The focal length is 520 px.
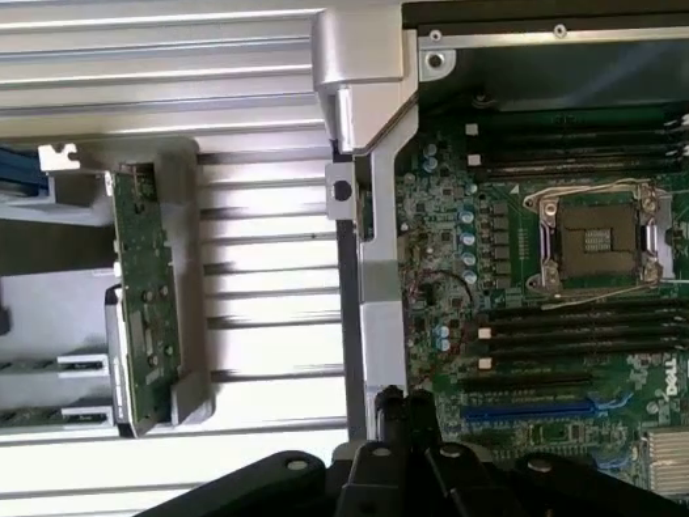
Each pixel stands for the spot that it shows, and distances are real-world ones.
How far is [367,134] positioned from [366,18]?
4.5 cm

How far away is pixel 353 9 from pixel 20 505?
0.419 meters

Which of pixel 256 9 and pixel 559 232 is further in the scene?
pixel 256 9

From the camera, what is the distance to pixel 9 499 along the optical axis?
1.280ft

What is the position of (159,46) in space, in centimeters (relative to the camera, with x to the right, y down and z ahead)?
(-13.4, -15.3, 37.8)

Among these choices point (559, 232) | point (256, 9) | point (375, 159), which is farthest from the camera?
point (256, 9)

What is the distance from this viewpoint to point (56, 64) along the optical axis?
1.255ft

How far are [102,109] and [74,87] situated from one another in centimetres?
2.7

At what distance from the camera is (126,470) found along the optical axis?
1.263 ft

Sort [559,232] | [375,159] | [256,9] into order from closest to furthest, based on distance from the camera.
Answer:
1. [375,159]
2. [559,232]
3. [256,9]

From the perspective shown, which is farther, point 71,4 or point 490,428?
point 71,4

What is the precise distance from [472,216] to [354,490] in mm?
279

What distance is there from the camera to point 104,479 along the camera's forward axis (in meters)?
0.386

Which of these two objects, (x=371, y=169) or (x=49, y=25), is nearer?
(x=371, y=169)

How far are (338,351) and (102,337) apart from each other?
0.168 metres

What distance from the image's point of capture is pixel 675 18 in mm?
201

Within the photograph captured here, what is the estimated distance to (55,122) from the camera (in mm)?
383

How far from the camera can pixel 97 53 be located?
38.1cm

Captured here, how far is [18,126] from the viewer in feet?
1.261

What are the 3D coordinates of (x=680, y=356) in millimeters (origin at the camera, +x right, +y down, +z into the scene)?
(237, 69, 350)

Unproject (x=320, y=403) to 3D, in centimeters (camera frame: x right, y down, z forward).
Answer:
(-1.7, 10.6, 37.7)

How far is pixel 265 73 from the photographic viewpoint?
0.373 m

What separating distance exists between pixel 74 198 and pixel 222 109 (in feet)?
0.387
